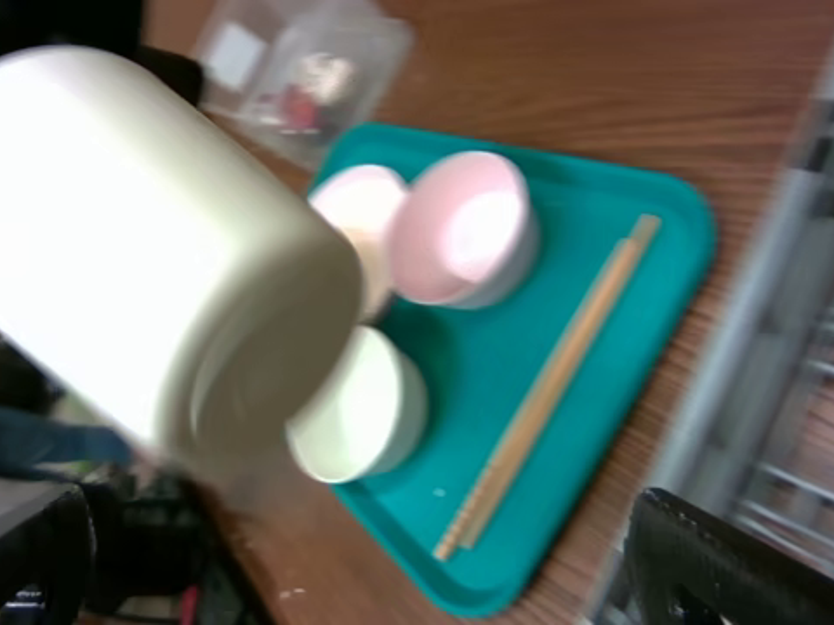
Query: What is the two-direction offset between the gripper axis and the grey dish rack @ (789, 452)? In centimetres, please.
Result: 19.5 right and 9.3 down
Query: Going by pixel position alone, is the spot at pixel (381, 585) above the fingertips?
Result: nope
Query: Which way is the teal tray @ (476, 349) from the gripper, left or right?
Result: right
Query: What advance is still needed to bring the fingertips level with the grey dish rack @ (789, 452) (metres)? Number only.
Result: 0.134
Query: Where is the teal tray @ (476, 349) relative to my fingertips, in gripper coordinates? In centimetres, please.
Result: 8.4 right, 12.6 down and 29.1 forward
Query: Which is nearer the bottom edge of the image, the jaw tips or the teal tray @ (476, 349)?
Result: the jaw tips
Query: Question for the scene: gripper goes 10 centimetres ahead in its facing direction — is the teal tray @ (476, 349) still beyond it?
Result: yep
